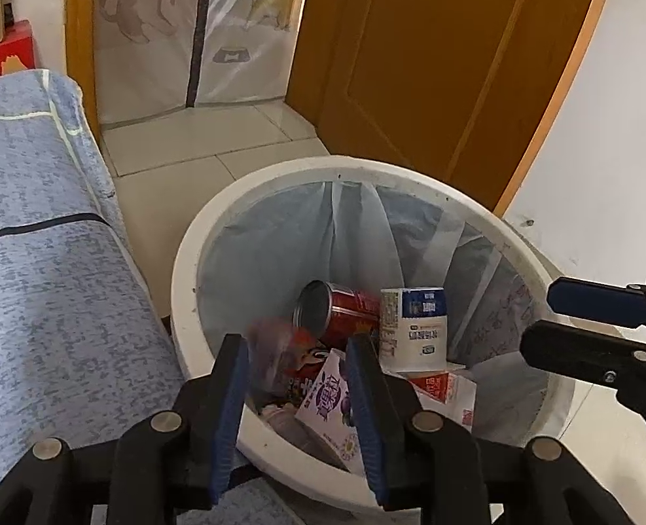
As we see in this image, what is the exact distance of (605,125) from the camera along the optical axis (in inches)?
31.05

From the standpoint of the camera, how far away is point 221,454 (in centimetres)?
7.7

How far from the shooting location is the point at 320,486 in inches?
5.34

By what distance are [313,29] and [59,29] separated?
861 millimetres

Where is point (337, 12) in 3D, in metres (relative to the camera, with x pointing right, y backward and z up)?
(0.055, -1.101, 0.788)

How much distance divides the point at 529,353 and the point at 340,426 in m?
0.113

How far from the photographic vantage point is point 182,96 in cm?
125.5

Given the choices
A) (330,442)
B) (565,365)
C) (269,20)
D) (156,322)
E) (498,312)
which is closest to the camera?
(565,365)

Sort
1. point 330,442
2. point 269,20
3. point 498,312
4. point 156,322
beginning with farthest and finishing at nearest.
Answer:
point 269,20
point 498,312
point 330,442
point 156,322

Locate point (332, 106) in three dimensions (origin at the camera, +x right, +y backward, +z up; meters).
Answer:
(0.033, -1.230, 0.501)

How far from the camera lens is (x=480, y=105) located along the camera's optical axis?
68.7 centimetres

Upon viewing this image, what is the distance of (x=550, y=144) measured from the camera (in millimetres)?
933

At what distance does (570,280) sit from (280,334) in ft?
0.682

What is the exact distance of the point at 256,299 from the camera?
28.3 centimetres

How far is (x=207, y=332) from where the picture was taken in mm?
187

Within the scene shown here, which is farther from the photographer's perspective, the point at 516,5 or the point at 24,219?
the point at 516,5

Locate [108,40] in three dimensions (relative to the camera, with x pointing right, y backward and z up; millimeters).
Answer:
(-630, -937, 652)

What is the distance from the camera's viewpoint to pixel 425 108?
2.748 feet

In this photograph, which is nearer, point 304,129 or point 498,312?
point 498,312

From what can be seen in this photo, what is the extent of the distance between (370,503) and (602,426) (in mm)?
1001

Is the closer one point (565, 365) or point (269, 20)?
point (565, 365)

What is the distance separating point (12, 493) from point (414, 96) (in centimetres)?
96.2
